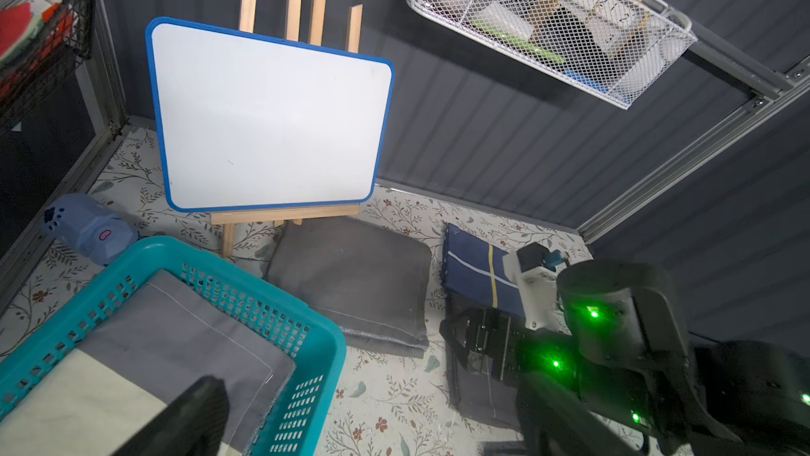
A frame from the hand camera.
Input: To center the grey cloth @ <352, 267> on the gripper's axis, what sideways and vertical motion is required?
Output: left by 25 millimetres / down by 205 millimetres
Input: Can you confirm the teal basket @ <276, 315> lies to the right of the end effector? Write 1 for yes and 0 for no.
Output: 0
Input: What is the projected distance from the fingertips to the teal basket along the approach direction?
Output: 221 millimetres
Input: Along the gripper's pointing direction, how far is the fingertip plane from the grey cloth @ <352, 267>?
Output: 342 millimetres
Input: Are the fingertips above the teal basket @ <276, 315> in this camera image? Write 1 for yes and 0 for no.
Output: 0
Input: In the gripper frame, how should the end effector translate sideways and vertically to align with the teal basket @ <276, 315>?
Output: left by 113 millimetres / down by 184 millimetres
